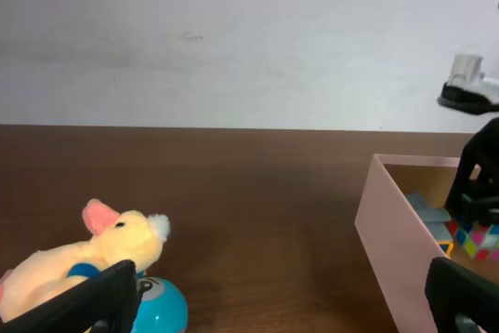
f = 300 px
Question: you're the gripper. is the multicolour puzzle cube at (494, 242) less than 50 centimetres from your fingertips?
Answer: Yes

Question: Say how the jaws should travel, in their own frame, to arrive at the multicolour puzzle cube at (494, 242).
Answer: Right: 24.2 centimetres, down: 15.7 centimetres, forward: 20.3 centimetres

